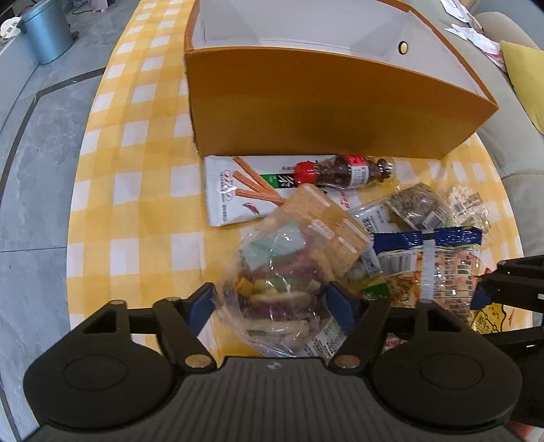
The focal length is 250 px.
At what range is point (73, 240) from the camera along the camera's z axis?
174 mm

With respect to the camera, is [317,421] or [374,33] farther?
[374,33]

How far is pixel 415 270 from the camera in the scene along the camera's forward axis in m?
0.15

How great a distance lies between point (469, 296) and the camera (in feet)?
0.40

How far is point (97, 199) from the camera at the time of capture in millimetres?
188

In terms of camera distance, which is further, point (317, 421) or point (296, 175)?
point (296, 175)

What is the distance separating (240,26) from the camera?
256 millimetres

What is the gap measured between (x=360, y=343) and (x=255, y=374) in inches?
1.30

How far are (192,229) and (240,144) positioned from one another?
0.256ft

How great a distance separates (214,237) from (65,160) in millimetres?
777

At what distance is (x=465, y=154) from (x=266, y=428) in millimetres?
399

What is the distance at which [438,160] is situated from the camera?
263mm

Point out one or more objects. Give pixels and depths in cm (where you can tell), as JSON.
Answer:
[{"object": "grey bin", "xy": [47, 30]}, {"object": "open orange box", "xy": [323, 112], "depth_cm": 17.3}, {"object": "yellow checked tablecloth", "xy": [135, 189], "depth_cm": 19.6}, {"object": "white stick-snack packet", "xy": [237, 194], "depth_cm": 19.7}]

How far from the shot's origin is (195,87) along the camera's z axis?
0.13 metres

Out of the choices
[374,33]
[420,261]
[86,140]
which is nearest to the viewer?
[420,261]

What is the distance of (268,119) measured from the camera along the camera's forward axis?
173 millimetres

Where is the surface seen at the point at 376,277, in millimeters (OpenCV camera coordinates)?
(79, 38, 183)

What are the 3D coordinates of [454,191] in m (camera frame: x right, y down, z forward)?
(0.199, -0.039, 0.228)
